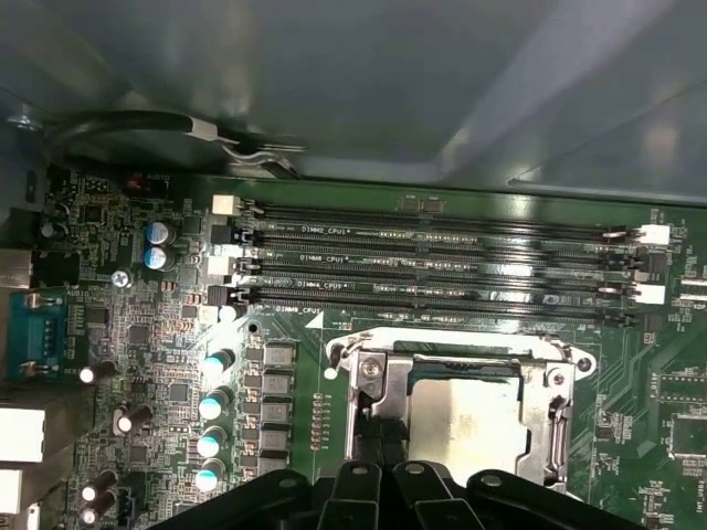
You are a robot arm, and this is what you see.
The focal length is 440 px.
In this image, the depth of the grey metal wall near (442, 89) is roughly 9 centimetres.
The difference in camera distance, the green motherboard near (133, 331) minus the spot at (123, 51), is 8 centimetres.
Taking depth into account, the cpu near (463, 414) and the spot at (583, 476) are 6 centimetres apart.
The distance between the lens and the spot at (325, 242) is 17 centimetres.
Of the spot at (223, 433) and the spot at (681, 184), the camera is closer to the spot at (681, 184).
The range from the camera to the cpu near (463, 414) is 16 centimetres.
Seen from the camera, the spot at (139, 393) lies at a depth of 17 centimetres.
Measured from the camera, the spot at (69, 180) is 16 centimetres away.
